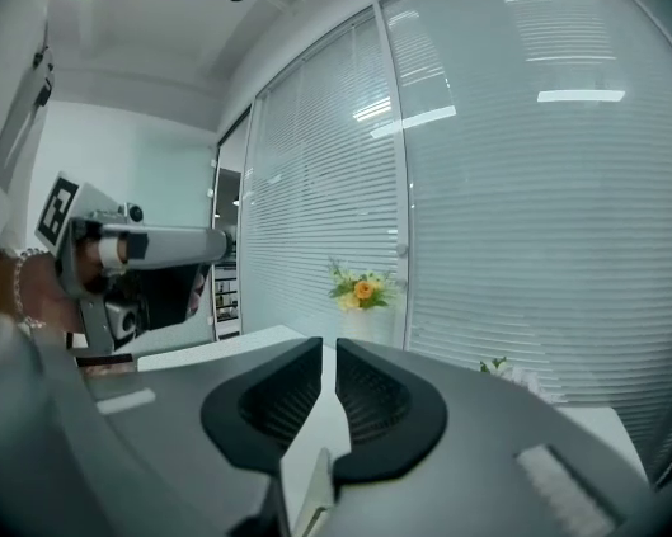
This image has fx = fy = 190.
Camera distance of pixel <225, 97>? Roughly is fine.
It's roughly 1626 mm from the lens.

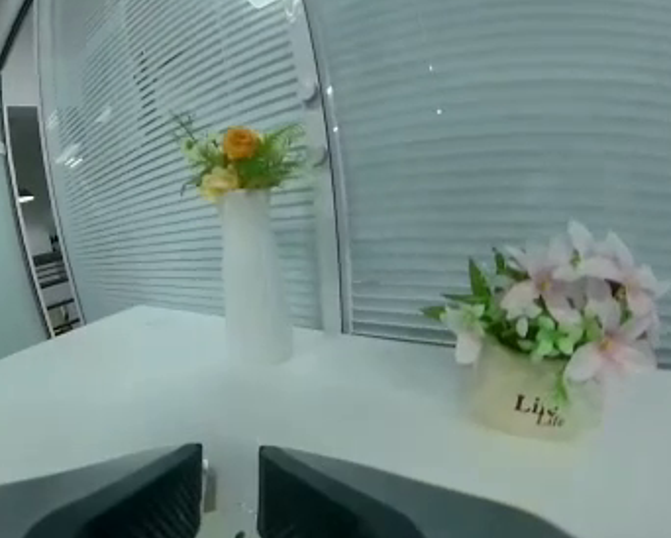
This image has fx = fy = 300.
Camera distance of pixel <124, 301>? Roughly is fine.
It's roughly 739 mm from the lens.

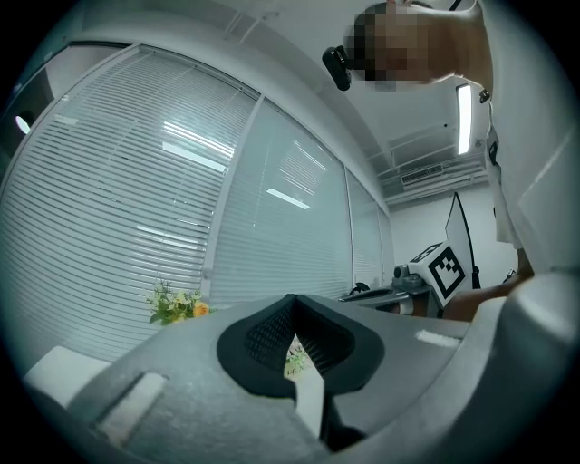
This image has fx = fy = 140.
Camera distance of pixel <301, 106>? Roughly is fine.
It's roughly 1100 mm from the lens.

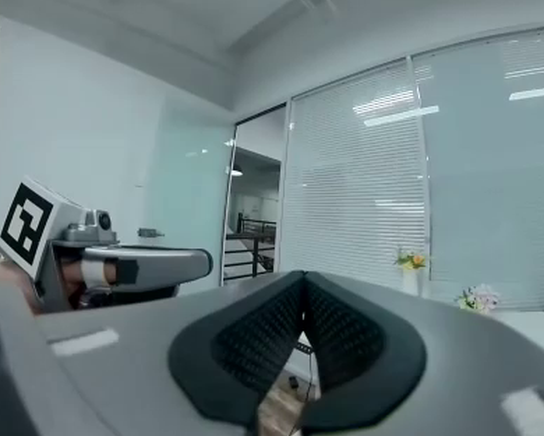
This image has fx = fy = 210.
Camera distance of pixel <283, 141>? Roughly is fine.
It's roughly 1782 mm from the lens.

